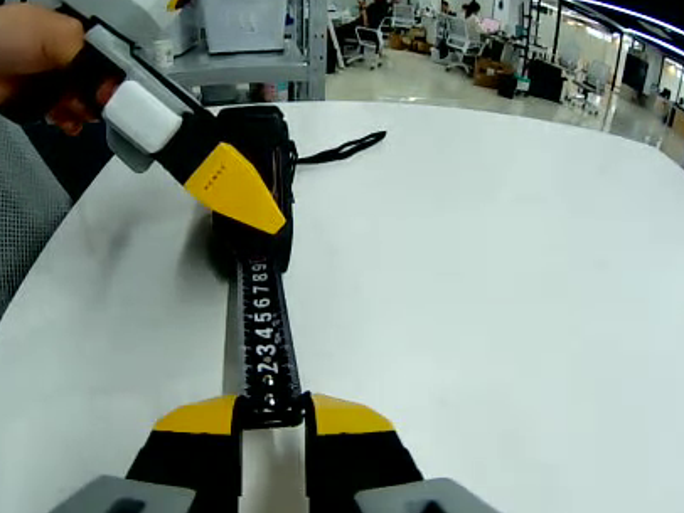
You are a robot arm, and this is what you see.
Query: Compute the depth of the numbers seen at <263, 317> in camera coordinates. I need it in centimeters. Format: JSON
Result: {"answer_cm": 14.9}
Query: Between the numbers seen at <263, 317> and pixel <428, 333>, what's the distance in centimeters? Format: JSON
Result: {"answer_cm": 9.1}
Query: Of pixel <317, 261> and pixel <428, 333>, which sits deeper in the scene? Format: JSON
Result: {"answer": "pixel <317, 261>"}
